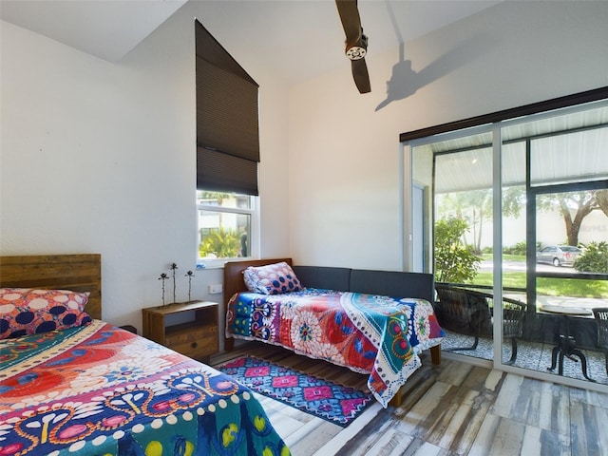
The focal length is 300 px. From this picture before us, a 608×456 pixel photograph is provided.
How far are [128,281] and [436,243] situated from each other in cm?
300

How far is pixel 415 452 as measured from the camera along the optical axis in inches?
67.0

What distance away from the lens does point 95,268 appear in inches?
93.4

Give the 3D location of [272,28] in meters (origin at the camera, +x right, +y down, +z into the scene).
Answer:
(-0.35, -2.21, 3.37)

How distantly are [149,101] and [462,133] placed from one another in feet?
9.97

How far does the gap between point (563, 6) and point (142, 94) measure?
12.0 feet

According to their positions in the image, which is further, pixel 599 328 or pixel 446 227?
pixel 446 227

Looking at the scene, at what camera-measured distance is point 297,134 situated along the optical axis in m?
4.23

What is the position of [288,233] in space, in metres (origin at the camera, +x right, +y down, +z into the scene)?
(-0.22, 0.07, 4.26)

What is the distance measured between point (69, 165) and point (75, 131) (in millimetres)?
273

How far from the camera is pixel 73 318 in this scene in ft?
6.41

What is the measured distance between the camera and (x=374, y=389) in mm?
2135

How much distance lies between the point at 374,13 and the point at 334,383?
347cm

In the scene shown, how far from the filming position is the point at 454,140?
3.16 m

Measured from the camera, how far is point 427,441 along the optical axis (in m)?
1.80

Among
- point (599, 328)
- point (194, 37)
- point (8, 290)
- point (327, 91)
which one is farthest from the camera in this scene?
point (327, 91)

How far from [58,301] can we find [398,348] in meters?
2.32

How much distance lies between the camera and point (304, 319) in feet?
8.93

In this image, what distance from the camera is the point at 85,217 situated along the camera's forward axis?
2398 mm

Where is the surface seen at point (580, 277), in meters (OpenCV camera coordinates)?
(2.30, 0.41, 2.53)

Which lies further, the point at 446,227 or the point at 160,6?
the point at 446,227

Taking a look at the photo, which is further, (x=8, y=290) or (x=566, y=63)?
(x=566, y=63)

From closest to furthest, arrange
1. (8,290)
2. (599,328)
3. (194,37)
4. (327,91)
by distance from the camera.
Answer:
(8,290), (599,328), (194,37), (327,91)
